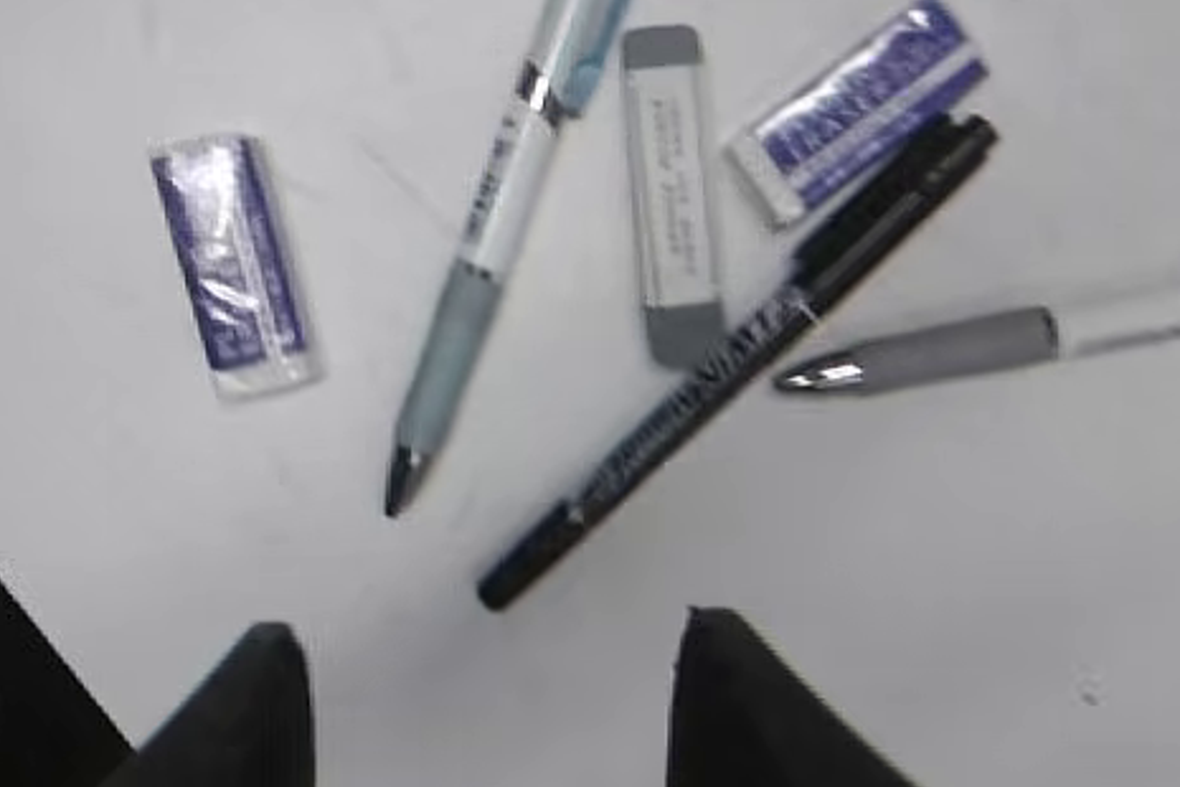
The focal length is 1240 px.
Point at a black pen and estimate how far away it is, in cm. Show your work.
Location: (744, 361)
Edge pixels: (489, 608), (977, 120)
Size in the image = √((977 - 489)² + (608 - 120)²) = 690 px
Actual size ≈ 13.5 cm
Distance from the camera = focal length × actual size / size in the image = 1240 × 13.5 / 690 = 24.3 cm
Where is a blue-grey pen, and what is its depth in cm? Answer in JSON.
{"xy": [516, 176], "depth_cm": 24.5}
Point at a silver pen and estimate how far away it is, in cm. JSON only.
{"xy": [1062, 333], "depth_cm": 24.9}
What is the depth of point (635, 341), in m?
0.252
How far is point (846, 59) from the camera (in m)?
0.234
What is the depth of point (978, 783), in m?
0.271
